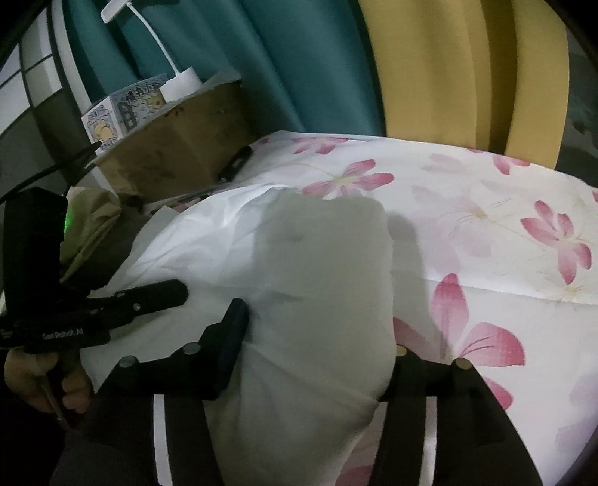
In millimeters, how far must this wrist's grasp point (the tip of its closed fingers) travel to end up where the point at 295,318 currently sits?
27

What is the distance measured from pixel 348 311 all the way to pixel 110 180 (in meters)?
0.474

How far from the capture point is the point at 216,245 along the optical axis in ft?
0.548

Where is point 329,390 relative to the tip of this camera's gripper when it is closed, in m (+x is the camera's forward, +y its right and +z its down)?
(-0.054, 0.011, 0.018)

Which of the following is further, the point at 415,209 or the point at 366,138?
the point at 366,138

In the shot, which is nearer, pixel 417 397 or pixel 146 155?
pixel 417 397

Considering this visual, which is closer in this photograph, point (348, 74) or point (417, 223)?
point (417, 223)

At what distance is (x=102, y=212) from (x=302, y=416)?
0.902ft

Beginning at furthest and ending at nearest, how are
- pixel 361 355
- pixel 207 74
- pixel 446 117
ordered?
pixel 207 74
pixel 446 117
pixel 361 355

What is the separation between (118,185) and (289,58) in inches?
14.44

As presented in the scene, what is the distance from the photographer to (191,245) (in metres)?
0.167

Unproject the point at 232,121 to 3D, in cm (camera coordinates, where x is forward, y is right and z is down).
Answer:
(33.5, -10.8, -21.3)

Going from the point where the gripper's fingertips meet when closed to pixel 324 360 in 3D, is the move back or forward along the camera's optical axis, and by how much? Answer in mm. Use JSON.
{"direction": "back", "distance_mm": 45}

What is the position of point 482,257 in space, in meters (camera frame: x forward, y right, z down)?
(0.124, 0.132, 0.007)

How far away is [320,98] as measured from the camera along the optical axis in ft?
0.880

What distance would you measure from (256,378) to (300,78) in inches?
12.99

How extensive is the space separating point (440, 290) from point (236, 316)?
0.393ft

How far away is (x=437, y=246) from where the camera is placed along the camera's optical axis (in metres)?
0.144

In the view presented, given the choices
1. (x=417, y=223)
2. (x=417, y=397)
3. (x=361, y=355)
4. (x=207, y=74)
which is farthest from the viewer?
(x=207, y=74)

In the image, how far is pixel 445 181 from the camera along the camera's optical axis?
0.191 metres

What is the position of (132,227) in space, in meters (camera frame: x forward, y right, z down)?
(0.208, -0.182, -0.023)

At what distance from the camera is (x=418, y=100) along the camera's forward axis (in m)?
0.206

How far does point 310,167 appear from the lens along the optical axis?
26.7 cm

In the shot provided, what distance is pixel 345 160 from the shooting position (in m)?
0.258

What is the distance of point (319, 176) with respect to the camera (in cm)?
24.9

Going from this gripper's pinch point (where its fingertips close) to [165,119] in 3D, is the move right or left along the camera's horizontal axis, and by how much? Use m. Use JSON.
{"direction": "left", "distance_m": 0.161}

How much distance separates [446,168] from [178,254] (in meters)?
0.277
